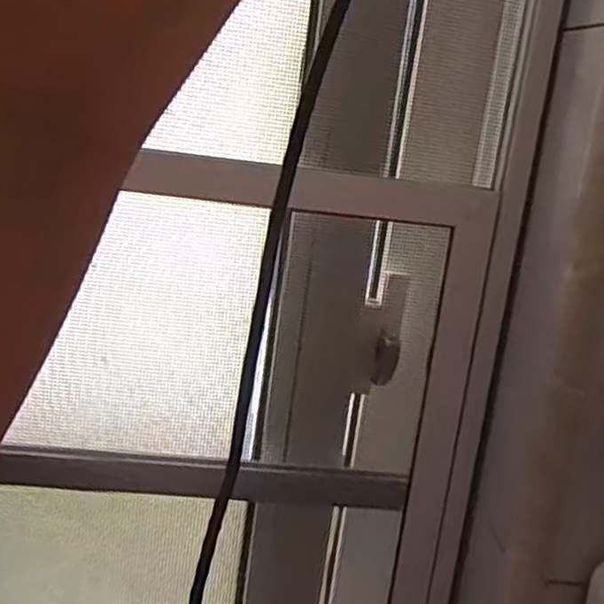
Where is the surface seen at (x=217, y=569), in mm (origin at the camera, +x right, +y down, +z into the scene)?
(-62, 193, 532)

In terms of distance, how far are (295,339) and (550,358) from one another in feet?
0.553

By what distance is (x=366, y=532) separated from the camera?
0.573 m

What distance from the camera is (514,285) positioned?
1.360ft

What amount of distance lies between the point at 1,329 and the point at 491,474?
366 millimetres

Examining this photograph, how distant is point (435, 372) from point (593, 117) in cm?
18.6

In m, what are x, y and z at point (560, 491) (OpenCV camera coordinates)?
(0.140, 0.100, 0.377)

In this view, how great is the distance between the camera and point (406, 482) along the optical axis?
464 millimetres

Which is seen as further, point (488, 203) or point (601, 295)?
point (488, 203)

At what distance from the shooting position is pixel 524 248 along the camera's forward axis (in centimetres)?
40.4

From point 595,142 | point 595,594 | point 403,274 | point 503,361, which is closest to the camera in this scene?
point 595,142

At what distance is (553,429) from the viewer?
0.373 m

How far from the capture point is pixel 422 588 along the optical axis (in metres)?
0.486

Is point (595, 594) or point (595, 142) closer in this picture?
point (595, 142)

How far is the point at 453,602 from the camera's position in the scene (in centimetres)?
48.9

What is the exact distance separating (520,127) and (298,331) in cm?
19.6

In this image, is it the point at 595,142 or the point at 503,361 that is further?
the point at 503,361

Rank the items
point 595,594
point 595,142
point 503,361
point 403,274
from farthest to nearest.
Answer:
1. point 403,274
2. point 503,361
3. point 595,594
4. point 595,142

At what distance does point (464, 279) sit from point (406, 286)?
0.218ft

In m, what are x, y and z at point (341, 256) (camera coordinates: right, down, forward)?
(0.026, -0.032, 0.441)

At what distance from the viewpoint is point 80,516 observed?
500 mm

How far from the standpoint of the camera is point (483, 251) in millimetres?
406

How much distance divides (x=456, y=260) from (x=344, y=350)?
4.12 inches
